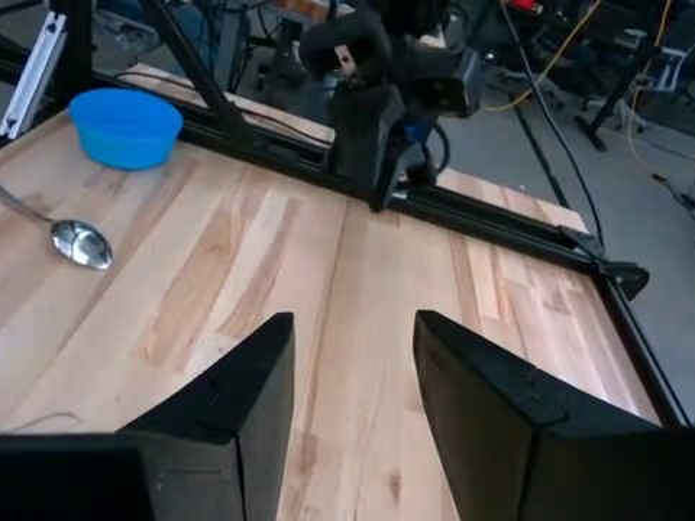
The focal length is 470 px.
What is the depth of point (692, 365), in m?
2.08
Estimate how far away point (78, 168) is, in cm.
50.5
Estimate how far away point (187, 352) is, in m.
0.37
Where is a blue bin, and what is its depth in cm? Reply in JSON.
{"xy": [128, 122], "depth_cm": 56.1}
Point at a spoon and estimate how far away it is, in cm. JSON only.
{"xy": [80, 240], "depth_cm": 41.4}
